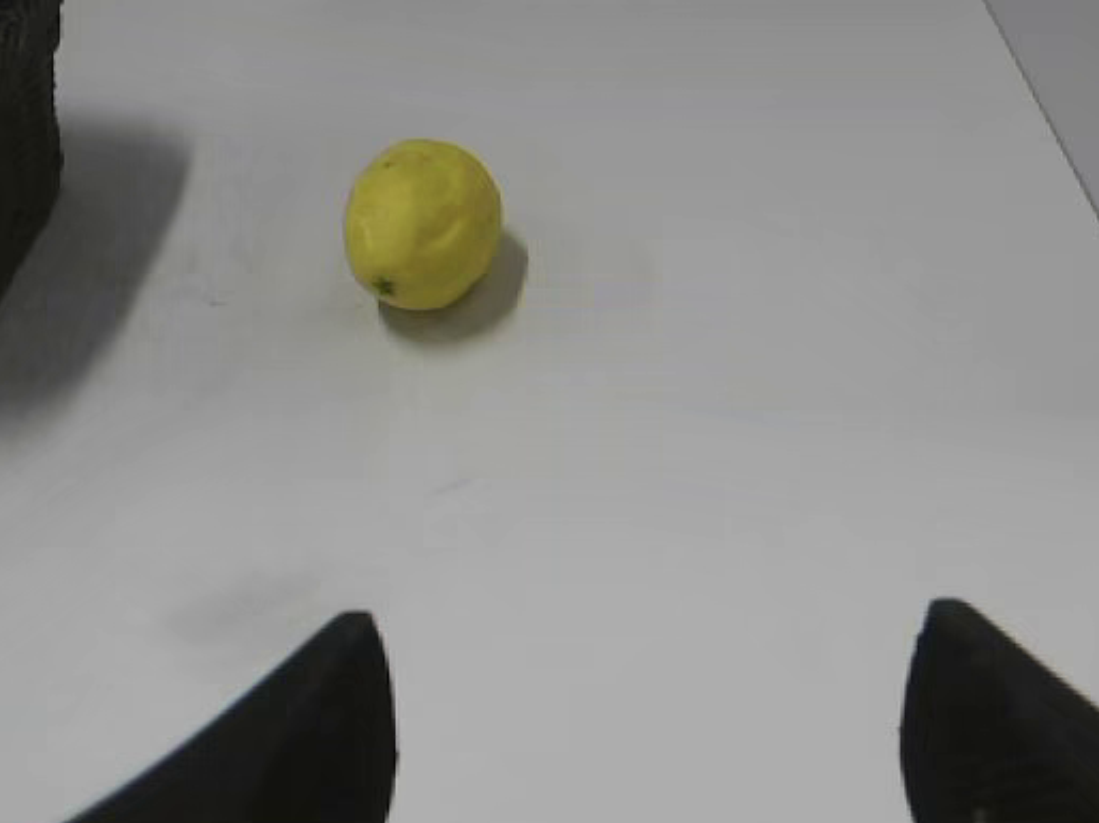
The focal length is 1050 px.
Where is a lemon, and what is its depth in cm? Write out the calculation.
Location: (422, 221)
Opposite edges: (424, 140), (424, 311)
Size in pixels = 311 - 140 = 171 px
Actual size ≈ 6.7 cm
Depth = focal length · actual size / size in pixels = 1050 · 6.7 / 171 = 41.1 cm
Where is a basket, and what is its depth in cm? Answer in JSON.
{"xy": [11, 129], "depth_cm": 39.7}
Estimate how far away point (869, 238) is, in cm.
45.6
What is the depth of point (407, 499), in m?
0.376
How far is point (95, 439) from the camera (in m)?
0.393
